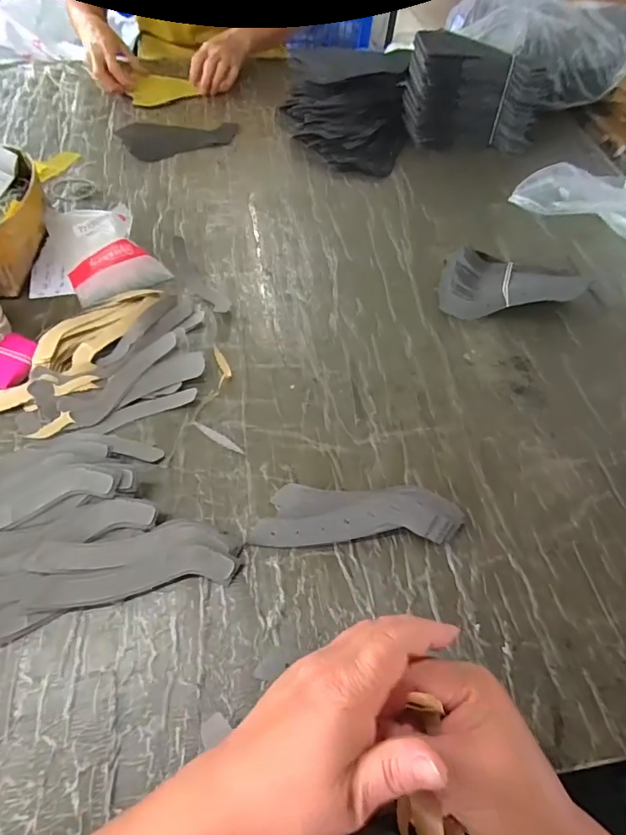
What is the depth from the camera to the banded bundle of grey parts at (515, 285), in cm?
63.4
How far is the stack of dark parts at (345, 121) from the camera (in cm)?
84.2
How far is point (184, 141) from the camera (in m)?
0.843
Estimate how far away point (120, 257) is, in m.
0.619
